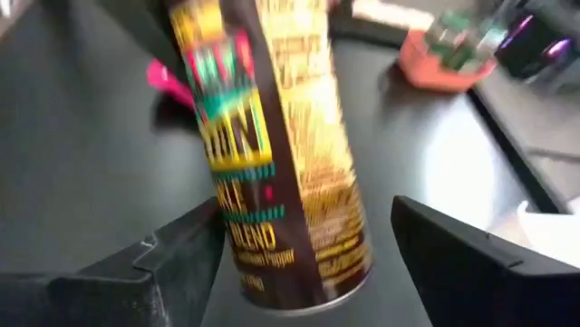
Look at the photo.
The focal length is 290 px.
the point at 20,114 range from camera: 28 centimeters
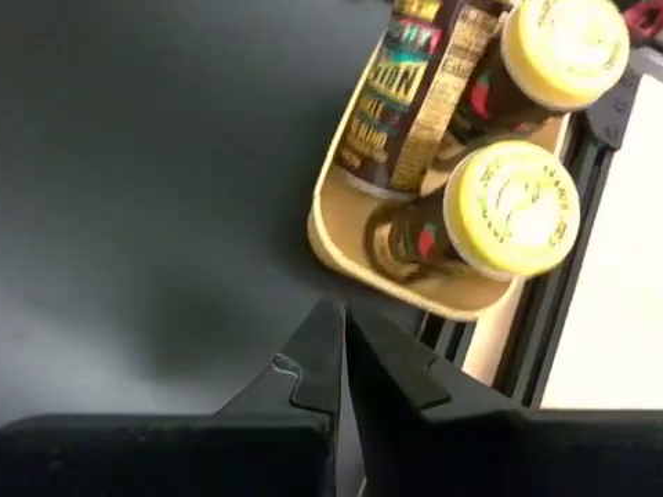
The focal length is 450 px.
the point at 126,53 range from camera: 24 centimeters
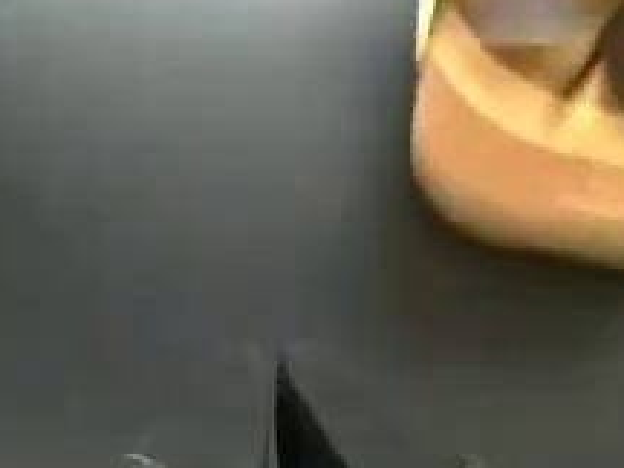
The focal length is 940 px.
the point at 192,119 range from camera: 25 centimeters
